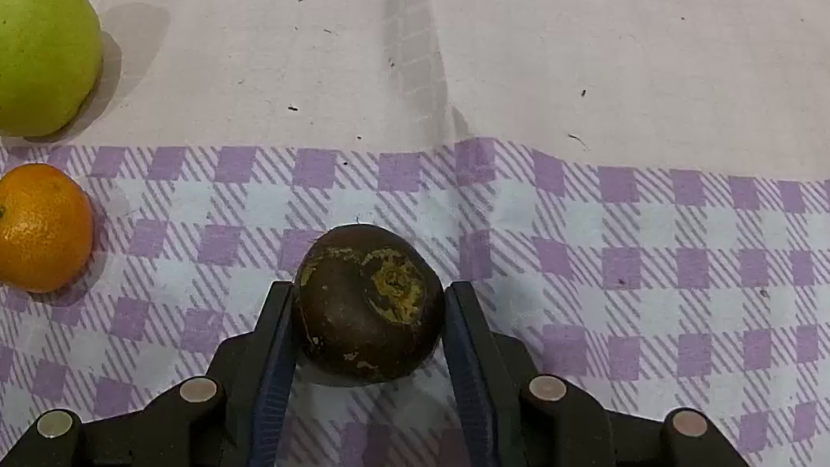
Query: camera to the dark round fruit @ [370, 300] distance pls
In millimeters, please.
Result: Looks like 102 millimeters.
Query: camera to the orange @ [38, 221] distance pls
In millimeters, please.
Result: Looks like 114 millimeters.
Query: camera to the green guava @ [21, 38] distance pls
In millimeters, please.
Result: Looks like 126 millimeters.
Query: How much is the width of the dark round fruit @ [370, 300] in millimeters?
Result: The dark round fruit @ [370, 300]: about 34 millimeters.
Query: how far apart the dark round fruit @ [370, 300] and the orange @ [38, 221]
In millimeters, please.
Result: About 94 millimeters, straight-line.
